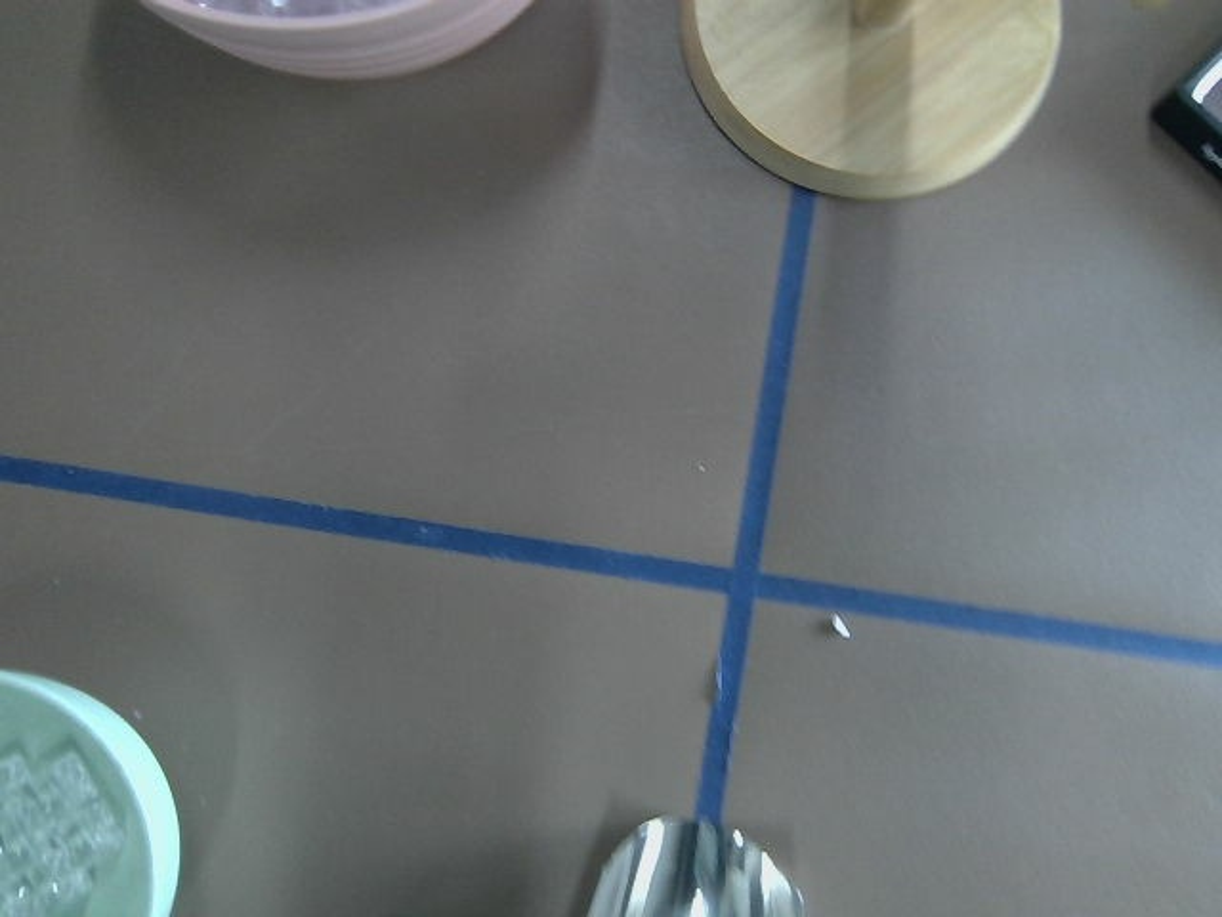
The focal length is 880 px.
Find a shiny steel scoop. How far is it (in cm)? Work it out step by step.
Pixel: (676, 868)
Edges: (604, 867), (776, 867)
Size in the image = 776 − 604 = 172 px
Physical size ≈ 6.2 cm
Depth = focal length × physical size / size in the image = 880 × 6.2 / 172 = 31.7 cm
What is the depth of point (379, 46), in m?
0.278
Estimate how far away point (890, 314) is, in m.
0.346
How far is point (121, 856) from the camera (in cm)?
30.6
